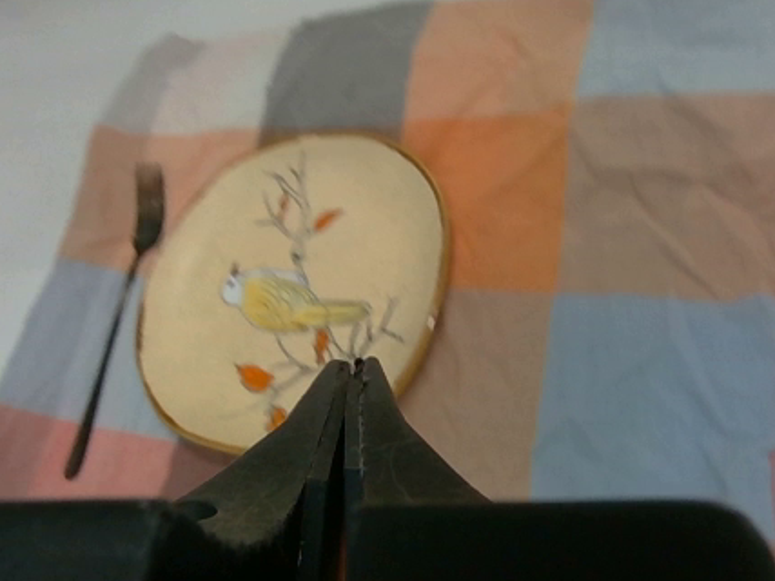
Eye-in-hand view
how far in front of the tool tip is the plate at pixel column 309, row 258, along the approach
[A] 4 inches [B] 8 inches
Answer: [B] 8 inches
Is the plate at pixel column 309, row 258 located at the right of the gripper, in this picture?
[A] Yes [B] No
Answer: [B] No
